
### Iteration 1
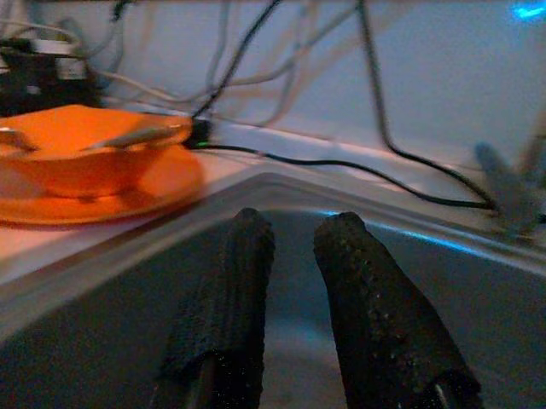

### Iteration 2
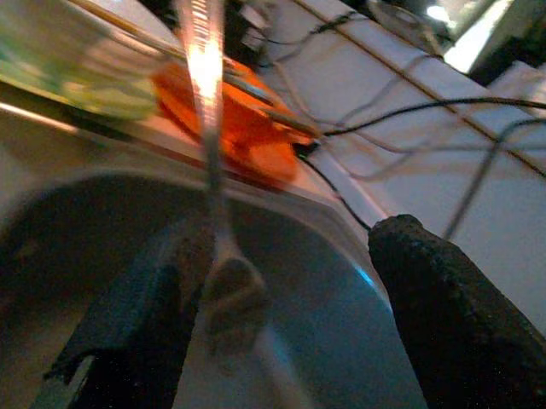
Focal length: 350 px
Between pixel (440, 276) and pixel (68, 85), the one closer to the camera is pixel (440, 276).
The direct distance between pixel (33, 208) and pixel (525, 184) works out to 0.449 m.
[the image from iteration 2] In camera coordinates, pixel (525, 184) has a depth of 0.372 m.
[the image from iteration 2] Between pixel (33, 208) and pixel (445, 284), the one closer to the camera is pixel (445, 284).
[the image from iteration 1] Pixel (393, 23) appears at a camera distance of 0.334 m.
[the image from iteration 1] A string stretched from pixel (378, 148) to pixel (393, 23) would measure 0.129 m.
